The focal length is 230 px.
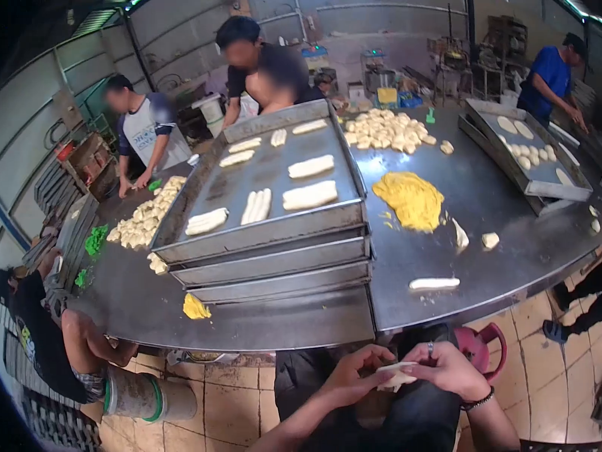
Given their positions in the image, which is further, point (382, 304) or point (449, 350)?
point (382, 304)

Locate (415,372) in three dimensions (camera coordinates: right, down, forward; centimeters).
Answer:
(16.5, 21.9, 26.0)

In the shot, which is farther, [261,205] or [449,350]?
[261,205]

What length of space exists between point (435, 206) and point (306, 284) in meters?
0.41

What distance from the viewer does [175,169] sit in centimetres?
124.1

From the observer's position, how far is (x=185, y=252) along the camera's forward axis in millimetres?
387

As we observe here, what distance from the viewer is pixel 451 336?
0.46 meters

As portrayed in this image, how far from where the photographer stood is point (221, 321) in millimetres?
515

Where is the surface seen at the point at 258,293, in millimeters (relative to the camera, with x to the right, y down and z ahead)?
(-89, 136, 451)

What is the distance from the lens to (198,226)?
0.45 meters

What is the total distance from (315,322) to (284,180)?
1.035ft

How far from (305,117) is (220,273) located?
606 mm

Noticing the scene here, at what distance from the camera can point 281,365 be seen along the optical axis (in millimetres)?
521

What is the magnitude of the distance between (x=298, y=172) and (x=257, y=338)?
38.1cm

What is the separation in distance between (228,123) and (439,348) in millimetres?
1307

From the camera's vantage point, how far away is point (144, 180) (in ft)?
3.65

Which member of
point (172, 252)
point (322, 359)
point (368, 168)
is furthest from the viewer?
point (368, 168)

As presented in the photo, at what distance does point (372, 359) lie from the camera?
0.30 metres

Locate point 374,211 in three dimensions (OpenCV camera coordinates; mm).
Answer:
(199, -39, 603)

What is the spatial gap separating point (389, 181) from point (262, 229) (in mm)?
444

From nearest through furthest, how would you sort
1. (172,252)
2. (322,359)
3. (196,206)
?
(172,252)
(322,359)
(196,206)

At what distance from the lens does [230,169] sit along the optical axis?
0.64 metres

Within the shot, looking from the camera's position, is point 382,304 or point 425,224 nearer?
point 382,304
